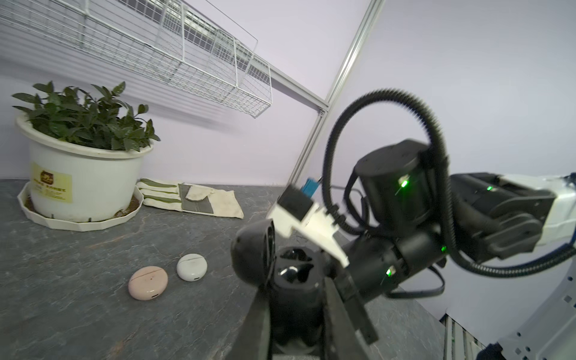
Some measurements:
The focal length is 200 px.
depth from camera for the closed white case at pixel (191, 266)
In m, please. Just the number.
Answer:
0.354
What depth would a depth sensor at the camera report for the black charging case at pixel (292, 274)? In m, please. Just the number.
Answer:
0.081
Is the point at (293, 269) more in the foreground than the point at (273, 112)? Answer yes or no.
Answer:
Yes
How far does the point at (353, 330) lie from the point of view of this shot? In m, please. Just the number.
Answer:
0.067
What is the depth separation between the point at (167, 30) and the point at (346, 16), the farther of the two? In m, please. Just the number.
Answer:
0.327
